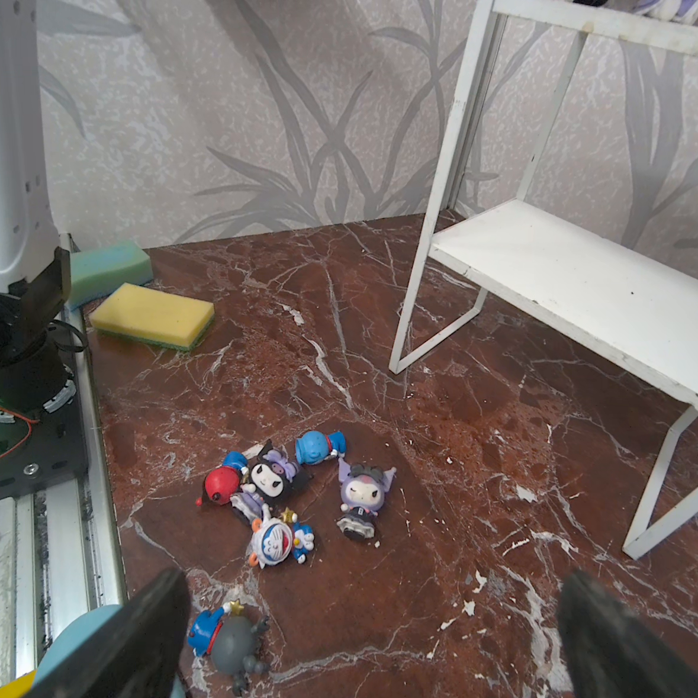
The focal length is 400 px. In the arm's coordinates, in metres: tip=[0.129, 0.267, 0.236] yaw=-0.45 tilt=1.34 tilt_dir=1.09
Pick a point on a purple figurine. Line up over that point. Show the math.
Purple figurine: at (364, 482)
Going straight down, the gripper lands: below the image
Gap right in the image ~ 0.024 m
Gap up in the image ~ 0.157 m
Image right, in the arm's axes = (cos(yaw), sin(yaw)) = (cos(-0.45), sin(-0.45)) = (0.900, -0.435)
Image up, in the arm's axes = (-sin(yaw), cos(yaw)) = (0.435, 0.900)
Move = gap right * image right + gap up * image up = 0.024 * (0.900, -0.435) + 0.157 * (0.435, 0.900) = (0.090, 0.131) m
Goal = tip + move = (0.129, 0.267) + (0.090, 0.131) = (0.219, 0.398) m
Length of the move = sqrt(0.090**2 + 0.131**2) = 0.159 m
Already lined up (within 0.02 m)? 0.159 >= 0.02, so no
